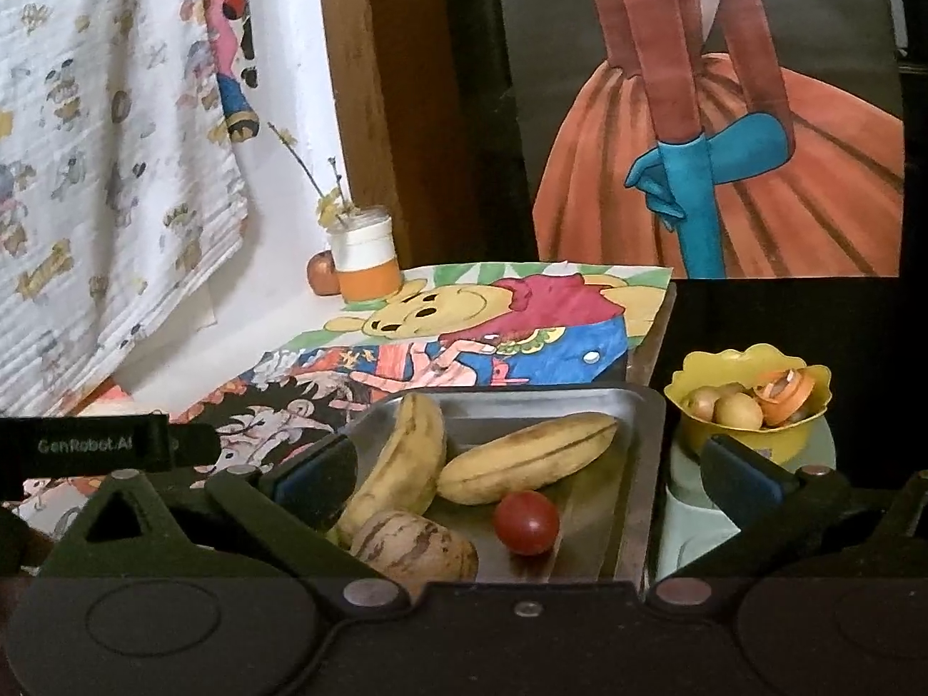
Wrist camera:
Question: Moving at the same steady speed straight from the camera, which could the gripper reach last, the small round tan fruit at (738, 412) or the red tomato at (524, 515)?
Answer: The small round tan fruit

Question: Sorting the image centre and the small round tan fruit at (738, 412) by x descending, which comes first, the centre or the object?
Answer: The object

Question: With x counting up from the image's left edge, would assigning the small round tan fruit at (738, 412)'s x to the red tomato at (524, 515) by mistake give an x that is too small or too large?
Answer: Too large

